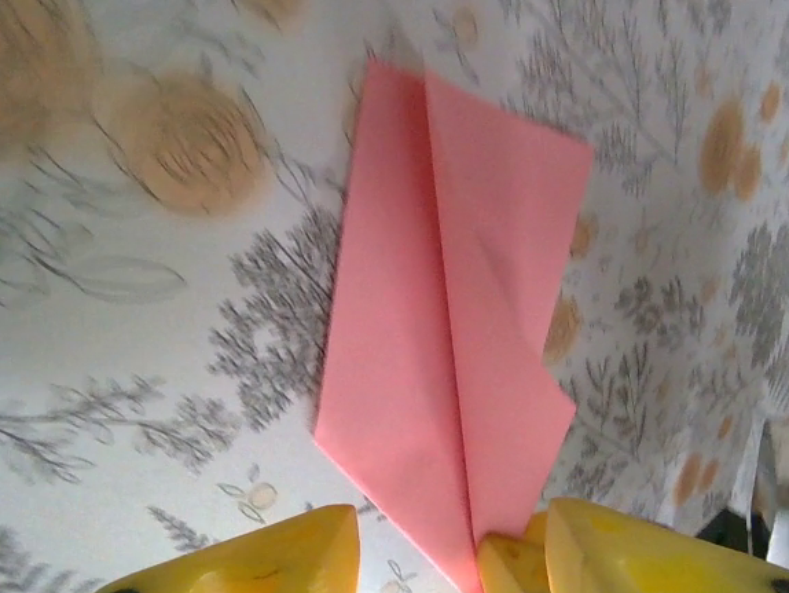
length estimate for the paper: 155 millimeters
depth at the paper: 182 millimeters
